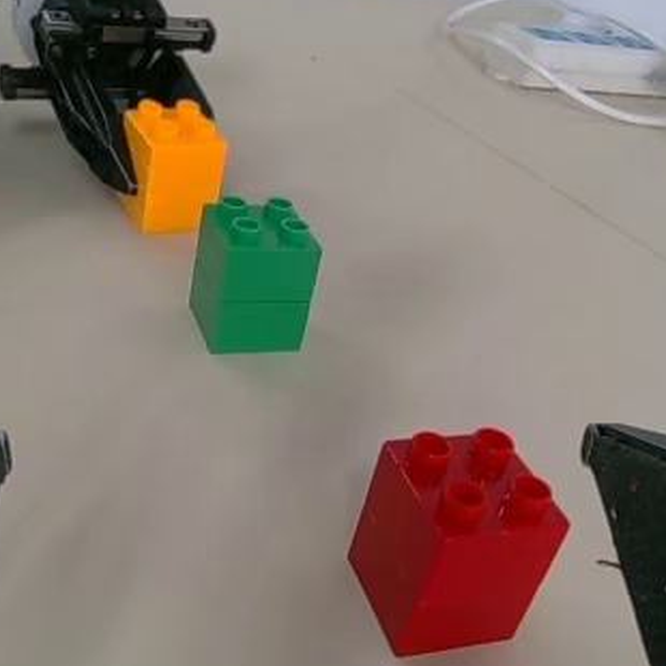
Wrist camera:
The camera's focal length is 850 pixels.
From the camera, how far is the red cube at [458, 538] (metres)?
About 0.167 metres
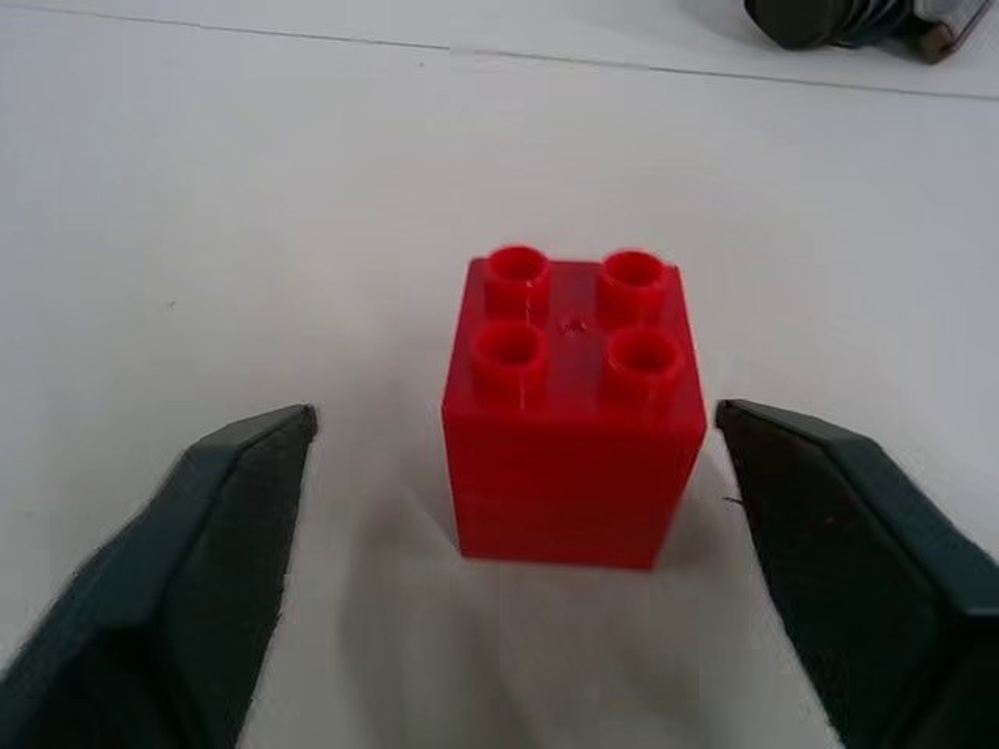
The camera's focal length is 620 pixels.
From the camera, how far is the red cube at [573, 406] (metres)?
About 0.079 metres
